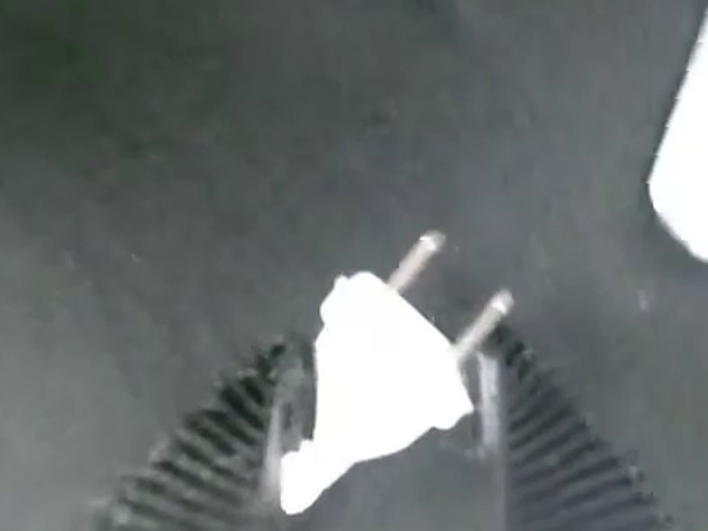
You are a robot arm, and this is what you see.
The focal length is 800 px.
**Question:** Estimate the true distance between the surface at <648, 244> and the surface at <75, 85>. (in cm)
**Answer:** About 10.8 cm.

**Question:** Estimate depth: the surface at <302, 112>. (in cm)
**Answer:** About 13.9 cm from the camera.

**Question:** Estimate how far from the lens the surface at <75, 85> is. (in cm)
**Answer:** The depth is 13.8 cm.

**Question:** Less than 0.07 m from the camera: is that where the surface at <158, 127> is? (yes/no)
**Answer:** No.

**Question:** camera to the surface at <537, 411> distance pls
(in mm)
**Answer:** Estimated at 101 mm.

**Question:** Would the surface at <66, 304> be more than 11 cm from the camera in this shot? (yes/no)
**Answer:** Yes.

